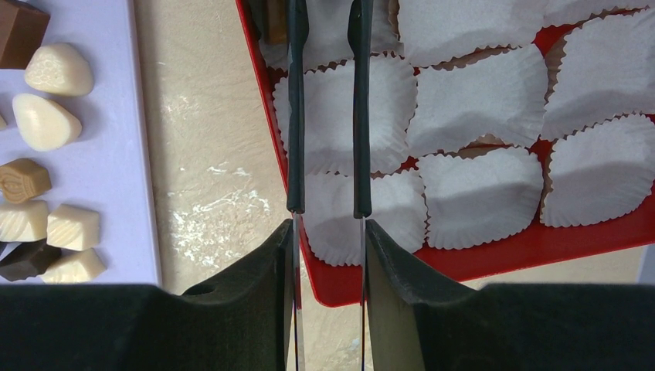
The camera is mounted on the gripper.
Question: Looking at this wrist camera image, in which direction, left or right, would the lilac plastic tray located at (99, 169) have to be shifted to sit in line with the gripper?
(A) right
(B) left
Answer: (A)

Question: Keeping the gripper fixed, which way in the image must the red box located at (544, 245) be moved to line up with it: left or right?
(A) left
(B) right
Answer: (A)

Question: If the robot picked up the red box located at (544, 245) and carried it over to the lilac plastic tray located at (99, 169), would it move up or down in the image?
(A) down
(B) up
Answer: (B)

